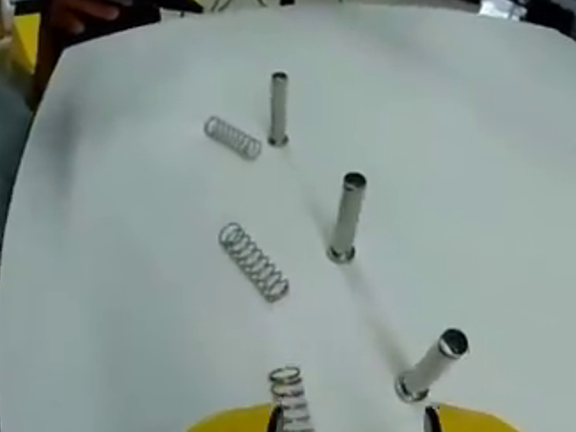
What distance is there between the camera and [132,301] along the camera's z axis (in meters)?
0.193

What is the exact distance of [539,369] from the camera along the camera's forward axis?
16.0 cm

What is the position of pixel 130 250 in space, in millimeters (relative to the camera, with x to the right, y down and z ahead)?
(-98, 19, 218)

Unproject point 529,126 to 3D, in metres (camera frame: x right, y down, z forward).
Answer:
(0.261, -0.106, 0.346)

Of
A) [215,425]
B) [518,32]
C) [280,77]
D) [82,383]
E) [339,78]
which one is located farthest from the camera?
[518,32]

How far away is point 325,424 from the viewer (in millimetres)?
149

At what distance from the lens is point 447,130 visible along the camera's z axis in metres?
0.321

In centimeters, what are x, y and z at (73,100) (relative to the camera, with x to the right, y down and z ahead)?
(-24.6, -13.4, 36.2)

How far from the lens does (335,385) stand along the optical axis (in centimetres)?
16.2

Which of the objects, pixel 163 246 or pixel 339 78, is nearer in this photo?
pixel 163 246

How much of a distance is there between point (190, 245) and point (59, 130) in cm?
22.5

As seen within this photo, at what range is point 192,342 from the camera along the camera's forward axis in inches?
6.99

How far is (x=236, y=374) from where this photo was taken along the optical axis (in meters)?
0.166

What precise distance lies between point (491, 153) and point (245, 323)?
0.261 m

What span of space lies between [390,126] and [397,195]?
9.2 cm

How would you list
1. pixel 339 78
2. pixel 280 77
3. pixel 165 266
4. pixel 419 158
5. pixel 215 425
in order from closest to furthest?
pixel 215 425 < pixel 165 266 < pixel 280 77 < pixel 419 158 < pixel 339 78

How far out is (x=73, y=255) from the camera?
21.5 centimetres

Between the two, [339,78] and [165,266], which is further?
[339,78]

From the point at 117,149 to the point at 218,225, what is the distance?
133 millimetres

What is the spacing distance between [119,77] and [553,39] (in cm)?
94.8

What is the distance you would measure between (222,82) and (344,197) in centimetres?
24.7

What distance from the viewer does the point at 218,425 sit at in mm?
88

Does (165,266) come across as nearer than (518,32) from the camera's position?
Yes
